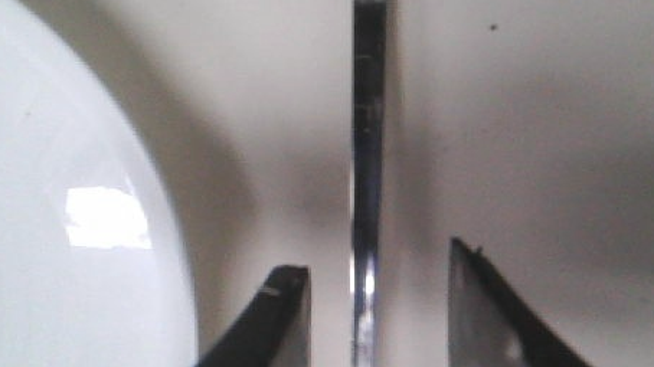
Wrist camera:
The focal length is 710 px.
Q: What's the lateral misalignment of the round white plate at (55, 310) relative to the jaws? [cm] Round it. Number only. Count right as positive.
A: -8
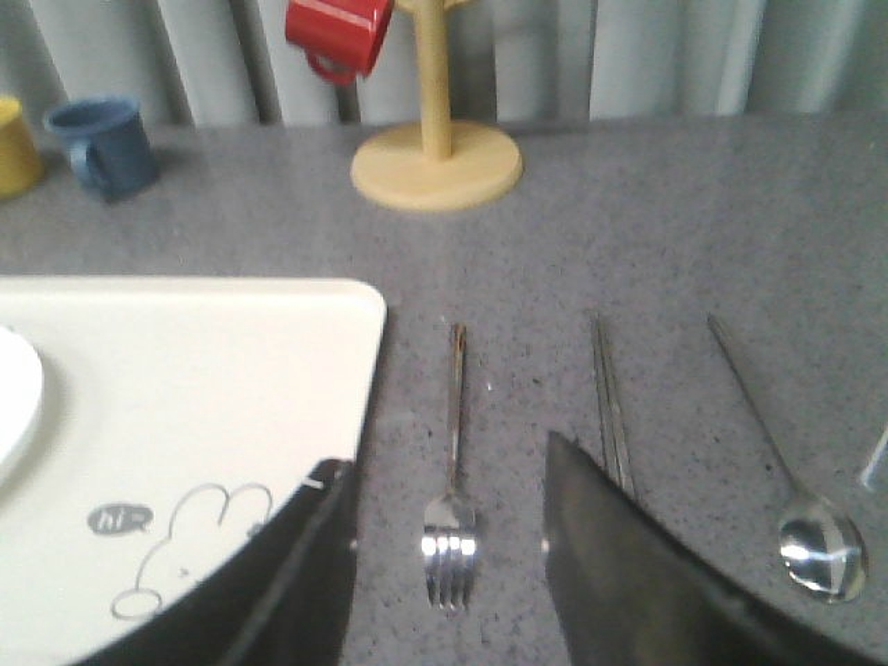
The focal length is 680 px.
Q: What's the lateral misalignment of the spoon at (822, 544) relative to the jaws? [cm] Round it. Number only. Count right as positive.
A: 17
